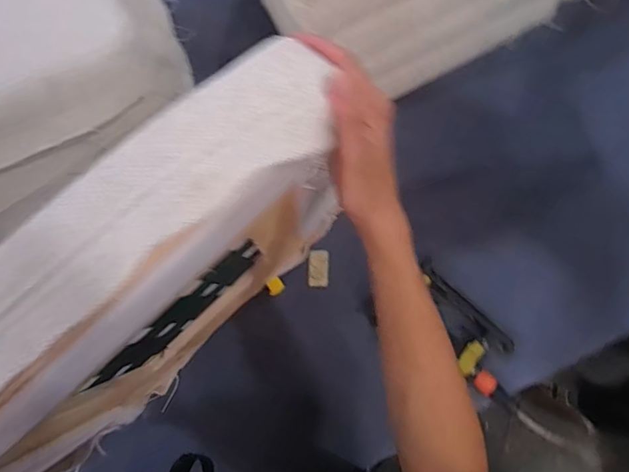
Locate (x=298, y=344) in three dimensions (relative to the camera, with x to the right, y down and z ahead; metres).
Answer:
(-0.025, 0.177, 0.807)

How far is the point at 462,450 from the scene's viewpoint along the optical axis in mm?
390

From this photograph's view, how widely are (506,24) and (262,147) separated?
78.8 cm

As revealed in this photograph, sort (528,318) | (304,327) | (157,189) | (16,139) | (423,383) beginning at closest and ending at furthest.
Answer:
(157,189) < (423,383) < (16,139) < (528,318) < (304,327)

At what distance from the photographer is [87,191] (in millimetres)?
331

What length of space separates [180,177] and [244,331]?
527 mm

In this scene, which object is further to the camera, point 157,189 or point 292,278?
point 292,278

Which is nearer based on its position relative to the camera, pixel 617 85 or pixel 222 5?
pixel 617 85

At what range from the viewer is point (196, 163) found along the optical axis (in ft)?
1.057

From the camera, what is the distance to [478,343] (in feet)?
2.390

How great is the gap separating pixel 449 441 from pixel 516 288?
0.420m

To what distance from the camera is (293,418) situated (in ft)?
2.544

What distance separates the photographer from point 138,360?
651mm

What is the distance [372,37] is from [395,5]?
5.8 cm

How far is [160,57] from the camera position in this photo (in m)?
0.748

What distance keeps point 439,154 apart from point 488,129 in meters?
0.105

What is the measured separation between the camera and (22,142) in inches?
25.33

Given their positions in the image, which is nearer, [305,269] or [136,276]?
[136,276]

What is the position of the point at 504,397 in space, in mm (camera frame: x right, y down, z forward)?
(283, 241, 711)

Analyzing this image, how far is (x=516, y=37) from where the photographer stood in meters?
0.961

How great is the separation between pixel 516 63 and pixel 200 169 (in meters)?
0.816

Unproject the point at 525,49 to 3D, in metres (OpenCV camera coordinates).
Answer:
(0.432, -0.381, 0.969)

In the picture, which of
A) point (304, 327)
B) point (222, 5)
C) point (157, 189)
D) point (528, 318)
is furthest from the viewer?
point (222, 5)
